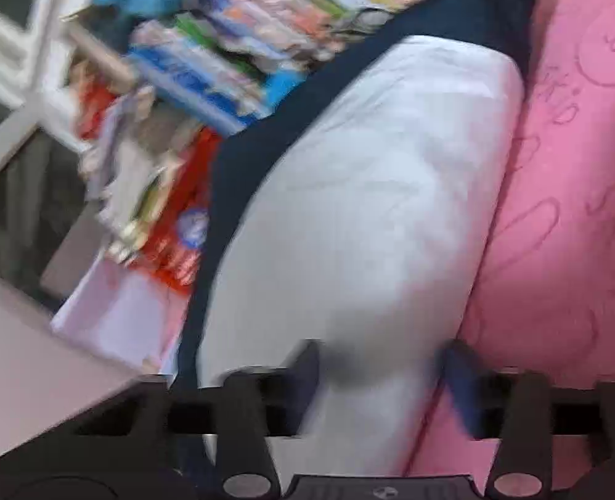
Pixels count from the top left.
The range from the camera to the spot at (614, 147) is 5.3 inches.
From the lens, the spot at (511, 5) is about 7.9 inches away.
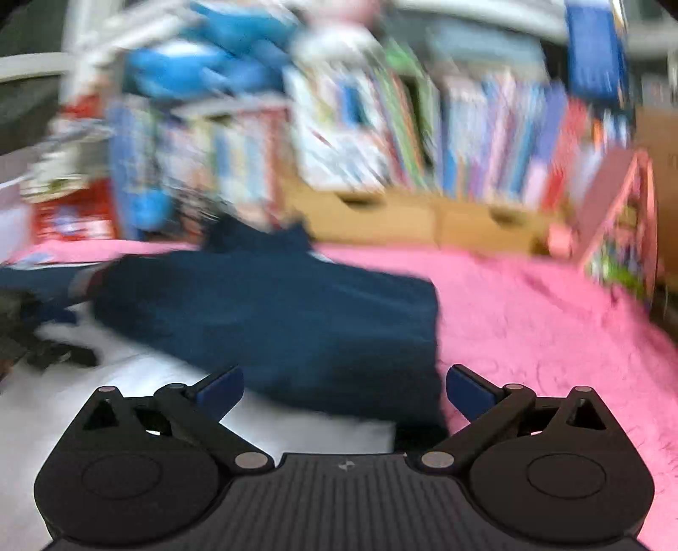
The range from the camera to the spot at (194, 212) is 20.5 inches.
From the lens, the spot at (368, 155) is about 17.4 inches away.
